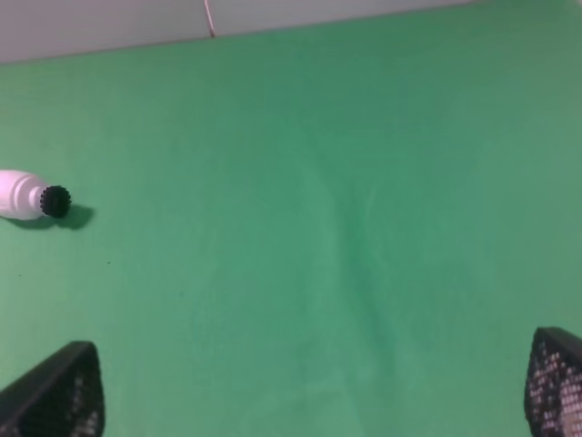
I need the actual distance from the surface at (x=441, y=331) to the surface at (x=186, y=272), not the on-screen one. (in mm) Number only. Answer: 194
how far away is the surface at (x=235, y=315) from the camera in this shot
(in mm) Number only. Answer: 397
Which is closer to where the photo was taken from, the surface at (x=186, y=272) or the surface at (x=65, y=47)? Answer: surface at (x=186, y=272)
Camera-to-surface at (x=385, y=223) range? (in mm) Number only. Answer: 438
